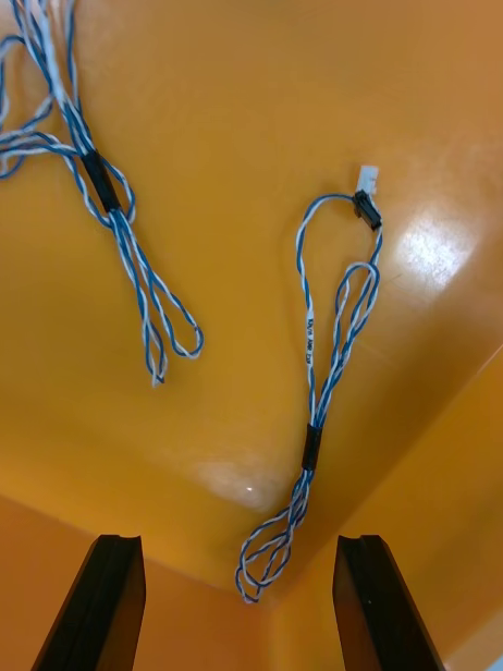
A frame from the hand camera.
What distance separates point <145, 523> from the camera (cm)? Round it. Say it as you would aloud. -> eighteen centimetres
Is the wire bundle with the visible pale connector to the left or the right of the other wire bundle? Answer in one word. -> Right
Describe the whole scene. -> Two bundles of twisted blue and white wire, each held together by a black band, lie on a shiny, plain surface that looks like the inside of a bin. One bundle is at the upper left and partly cut off, while the other is right of centre and has a small pale connector at its top end. Two dark gripper fingers reach in from the bottom edge.
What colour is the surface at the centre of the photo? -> It is a yellow-orange colour.
